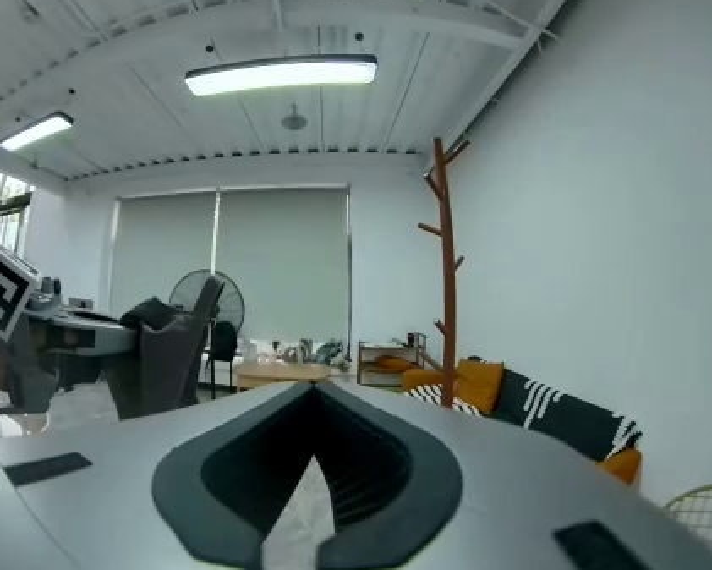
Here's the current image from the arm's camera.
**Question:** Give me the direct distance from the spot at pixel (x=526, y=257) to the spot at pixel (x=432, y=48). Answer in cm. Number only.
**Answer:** 159.5

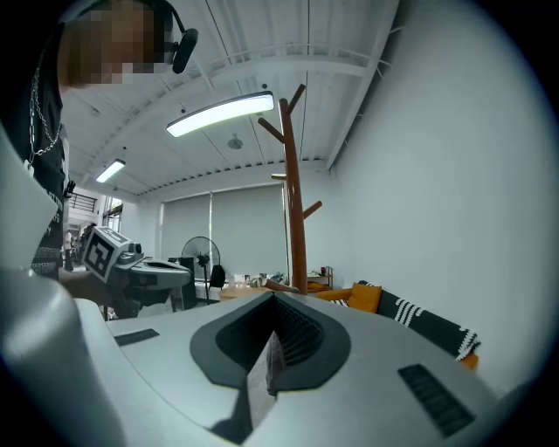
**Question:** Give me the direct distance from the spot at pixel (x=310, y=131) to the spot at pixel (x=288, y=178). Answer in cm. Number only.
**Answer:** 202.2

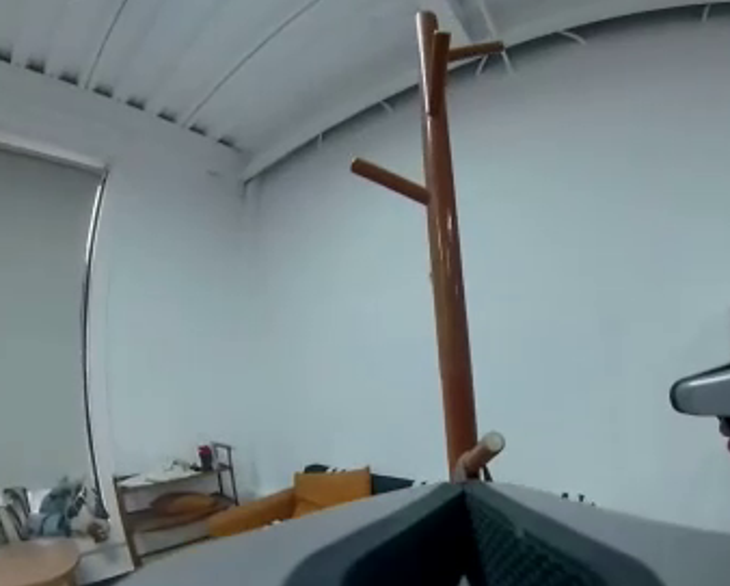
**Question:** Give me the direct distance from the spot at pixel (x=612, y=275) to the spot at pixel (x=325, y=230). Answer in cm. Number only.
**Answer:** 159.8

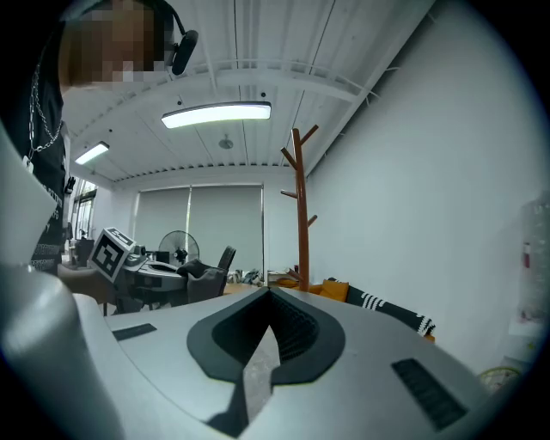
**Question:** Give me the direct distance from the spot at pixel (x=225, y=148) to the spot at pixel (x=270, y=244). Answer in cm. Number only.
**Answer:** 187.1

